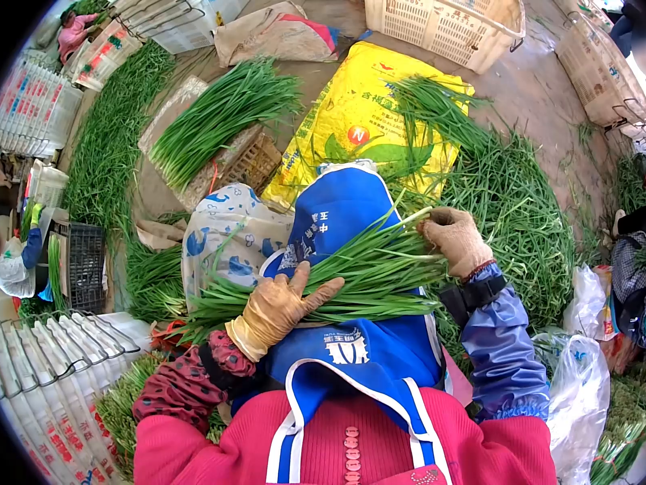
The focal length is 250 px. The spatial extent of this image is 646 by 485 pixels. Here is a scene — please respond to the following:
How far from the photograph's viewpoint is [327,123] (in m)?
0.827

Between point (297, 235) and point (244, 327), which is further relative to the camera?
point (297, 235)

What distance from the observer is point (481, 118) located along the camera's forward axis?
2.489 feet

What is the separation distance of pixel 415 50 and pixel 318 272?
110.7cm

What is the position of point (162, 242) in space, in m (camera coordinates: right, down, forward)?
(-0.633, -0.004, 0.825)

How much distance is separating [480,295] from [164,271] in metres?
1.001

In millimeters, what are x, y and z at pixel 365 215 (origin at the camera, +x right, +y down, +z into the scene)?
(65, -41, 378)

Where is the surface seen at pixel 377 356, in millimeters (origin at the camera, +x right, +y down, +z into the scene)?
(65, 139, 275)

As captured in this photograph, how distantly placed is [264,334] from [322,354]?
8.3 centimetres

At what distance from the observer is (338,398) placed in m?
0.204

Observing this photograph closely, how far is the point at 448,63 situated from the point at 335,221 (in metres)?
1.040

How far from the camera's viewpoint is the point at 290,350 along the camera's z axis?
1.016ft

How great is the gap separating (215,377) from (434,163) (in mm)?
837

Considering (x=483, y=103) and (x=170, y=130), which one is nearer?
(x=170, y=130)

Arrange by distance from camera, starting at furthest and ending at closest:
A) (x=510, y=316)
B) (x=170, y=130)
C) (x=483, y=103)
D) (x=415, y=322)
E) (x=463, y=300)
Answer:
(x=483, y=103)
(x=170, y=130)
(x=415, y=322)
(x=463, y=300)
(x=510, y=316)

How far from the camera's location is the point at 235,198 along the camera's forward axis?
56.0 cm

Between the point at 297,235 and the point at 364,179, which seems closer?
the point at 364,179

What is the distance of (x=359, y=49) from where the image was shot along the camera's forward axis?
79.3cm

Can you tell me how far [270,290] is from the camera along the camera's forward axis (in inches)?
12.53

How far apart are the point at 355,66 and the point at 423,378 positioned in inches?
41.74

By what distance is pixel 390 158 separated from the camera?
31.55 inches

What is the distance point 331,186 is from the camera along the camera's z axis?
40.6cm

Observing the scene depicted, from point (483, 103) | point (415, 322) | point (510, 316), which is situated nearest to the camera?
point (510, 316)
